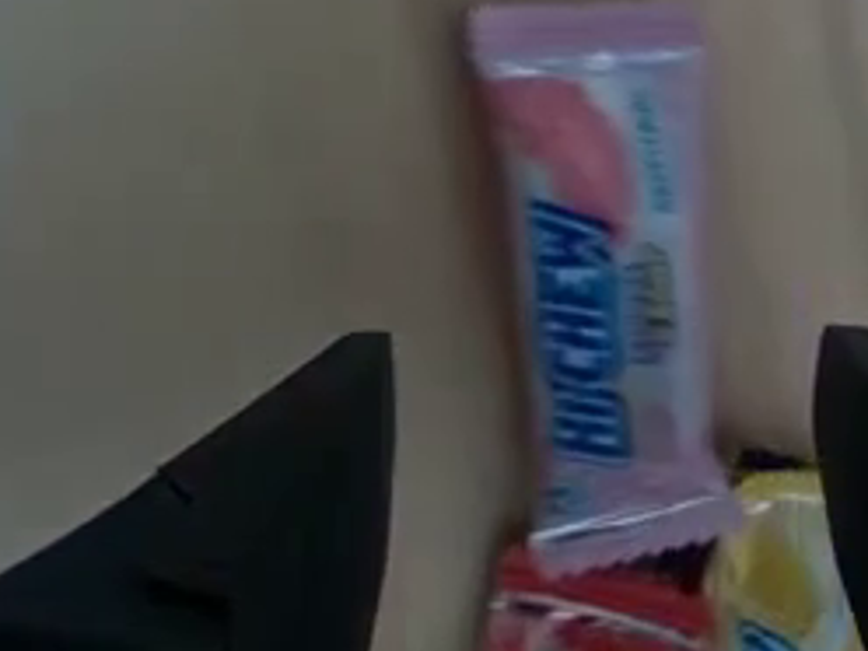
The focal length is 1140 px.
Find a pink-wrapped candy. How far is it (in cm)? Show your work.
Position in the image: (589, 71)
Endpoints: (581, 10), (649, 552)
Apparent size = sqrt((649 - 581)^2 + (552 - 10)^2) = 546 px
Real size ≈ 6.1 cm
Distance from the camera = focal length * real size / apparent size = 1140 * 6.1 / 546 = 12.7 cm
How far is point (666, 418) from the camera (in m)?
0.124
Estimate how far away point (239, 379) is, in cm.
12.1
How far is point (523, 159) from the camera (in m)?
0.120
